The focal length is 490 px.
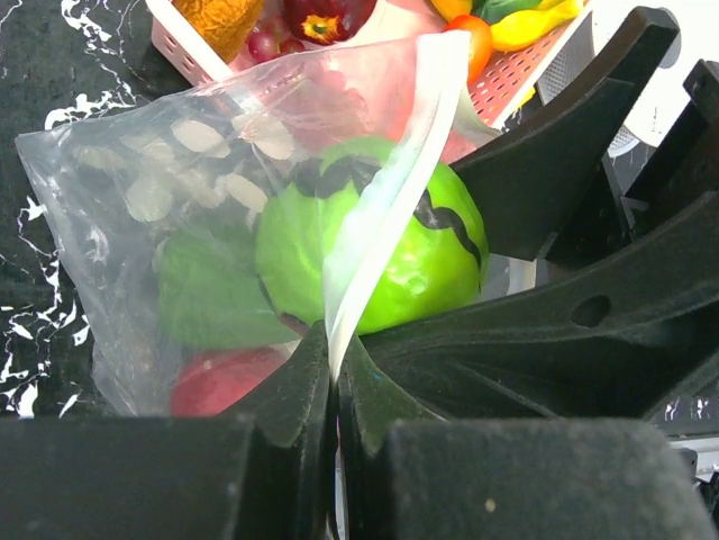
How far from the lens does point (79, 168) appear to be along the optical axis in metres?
0.293

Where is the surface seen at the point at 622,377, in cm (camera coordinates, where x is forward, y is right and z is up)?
(12.7, 6.8, -2.8)

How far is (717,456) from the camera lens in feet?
2.160

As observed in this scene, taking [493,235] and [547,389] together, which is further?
[493,235]

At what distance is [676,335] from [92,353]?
0.318m

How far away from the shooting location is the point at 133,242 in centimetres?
29.0

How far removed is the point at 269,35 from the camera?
0.320m

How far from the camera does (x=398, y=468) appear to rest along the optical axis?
0.032 meters

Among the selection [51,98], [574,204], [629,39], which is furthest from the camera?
[51,98]

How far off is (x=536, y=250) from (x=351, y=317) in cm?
12.3

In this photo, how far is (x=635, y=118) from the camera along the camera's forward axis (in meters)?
0.439

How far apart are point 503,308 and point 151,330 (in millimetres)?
236

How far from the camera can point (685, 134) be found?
0.154 metres

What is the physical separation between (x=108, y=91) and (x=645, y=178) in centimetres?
30.4

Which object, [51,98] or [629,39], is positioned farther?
[51,98]

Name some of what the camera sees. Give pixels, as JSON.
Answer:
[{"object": "white zipper strip", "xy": [391, 191]}]

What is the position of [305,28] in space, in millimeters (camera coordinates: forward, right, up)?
(314, -36, 157)

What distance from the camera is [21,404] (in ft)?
0.955
